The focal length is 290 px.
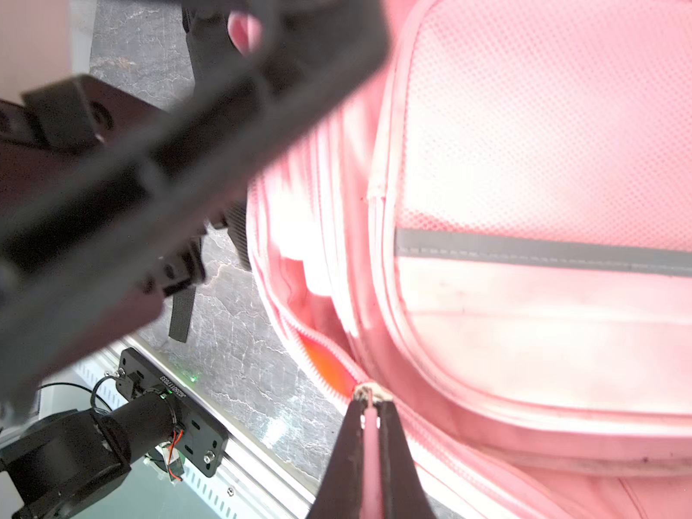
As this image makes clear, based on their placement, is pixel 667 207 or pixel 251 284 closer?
pixel 667 207

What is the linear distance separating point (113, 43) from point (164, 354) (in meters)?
0.379

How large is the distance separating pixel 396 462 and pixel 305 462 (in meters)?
0.319

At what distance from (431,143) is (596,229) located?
6.6 centimetres

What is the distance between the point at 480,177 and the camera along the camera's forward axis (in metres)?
0.098

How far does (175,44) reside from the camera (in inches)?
13.39

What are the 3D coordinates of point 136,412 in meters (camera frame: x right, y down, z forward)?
(-0.251, 0.171, 0.375)

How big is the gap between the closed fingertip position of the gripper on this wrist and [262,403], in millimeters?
298

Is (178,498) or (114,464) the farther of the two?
(178,498)

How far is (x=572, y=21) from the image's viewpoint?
0.292ft

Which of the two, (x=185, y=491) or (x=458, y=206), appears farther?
(x=185, y=491)

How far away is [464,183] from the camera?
0.324ft

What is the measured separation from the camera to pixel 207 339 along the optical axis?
38.0 centimetres

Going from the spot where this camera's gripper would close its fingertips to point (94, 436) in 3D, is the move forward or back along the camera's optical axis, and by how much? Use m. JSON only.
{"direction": "forward", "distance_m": 0.238}

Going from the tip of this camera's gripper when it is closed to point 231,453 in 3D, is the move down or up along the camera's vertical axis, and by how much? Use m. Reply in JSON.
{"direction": "down", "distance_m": 0.179}

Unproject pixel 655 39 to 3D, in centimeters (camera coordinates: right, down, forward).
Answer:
(10.5, -7.0, 8.9)

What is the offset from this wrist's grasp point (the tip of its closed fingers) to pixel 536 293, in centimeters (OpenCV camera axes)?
(6.1, -3.7, 0.5)

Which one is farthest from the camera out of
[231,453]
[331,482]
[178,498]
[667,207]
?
[178,498]

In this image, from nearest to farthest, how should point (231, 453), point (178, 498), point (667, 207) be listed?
point (667, 207), point (231, 453), point (178, 498)

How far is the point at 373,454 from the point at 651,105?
13.9 cm

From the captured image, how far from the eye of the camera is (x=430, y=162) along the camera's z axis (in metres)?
0.099

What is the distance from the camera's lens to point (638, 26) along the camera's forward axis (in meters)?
0.089

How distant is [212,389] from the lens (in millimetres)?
388

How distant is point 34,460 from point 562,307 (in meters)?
0.444

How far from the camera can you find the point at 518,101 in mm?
94

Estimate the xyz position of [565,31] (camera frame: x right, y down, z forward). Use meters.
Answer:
(0.073, -0.070, 0.090)

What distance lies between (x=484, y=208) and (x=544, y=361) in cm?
5.8
